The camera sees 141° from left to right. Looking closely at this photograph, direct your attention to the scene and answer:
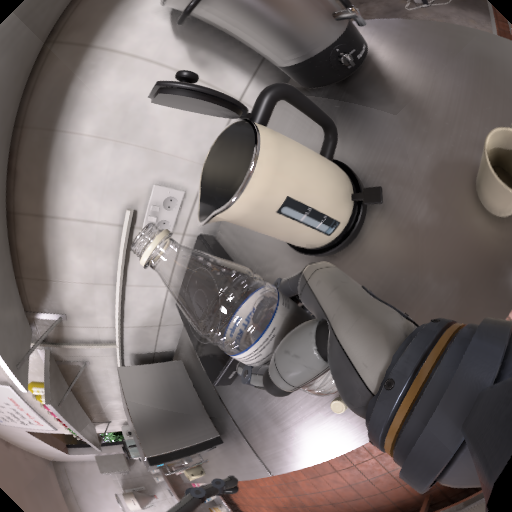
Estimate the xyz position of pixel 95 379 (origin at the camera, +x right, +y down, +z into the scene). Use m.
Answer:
(-0.777, 0.598, 0.666)

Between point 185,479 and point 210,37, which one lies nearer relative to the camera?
point 210,37

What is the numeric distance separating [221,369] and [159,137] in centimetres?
56.4

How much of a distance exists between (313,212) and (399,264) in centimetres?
15.2

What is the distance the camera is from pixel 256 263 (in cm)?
48.0

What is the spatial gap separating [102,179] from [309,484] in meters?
2.528

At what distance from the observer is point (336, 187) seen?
251 mm

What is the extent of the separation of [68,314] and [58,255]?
0.228m

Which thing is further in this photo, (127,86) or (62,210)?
(62,210)

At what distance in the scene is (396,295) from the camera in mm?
250

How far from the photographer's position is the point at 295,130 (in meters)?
0.417

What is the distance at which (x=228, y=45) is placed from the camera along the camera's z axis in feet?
1.027

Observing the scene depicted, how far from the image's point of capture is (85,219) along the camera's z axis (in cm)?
38.2

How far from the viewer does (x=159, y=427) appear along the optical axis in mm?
462

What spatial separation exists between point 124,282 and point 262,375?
0.581 m

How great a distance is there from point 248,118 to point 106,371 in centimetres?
108.4

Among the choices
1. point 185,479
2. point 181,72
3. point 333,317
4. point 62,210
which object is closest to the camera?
point 333,317

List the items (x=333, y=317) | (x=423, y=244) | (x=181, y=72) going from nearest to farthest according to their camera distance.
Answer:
1. (x=333, y=317)
2. (x=181, y=72)
3. (x=423, y=244)

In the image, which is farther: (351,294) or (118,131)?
(118,131)

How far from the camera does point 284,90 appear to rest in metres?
0.187

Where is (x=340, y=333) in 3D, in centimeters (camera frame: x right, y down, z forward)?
(3.5, 3.2, 7.7)

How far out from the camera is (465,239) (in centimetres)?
17.5

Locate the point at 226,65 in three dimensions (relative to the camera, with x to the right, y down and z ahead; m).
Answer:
(-0.071, -0.459, 0.349)
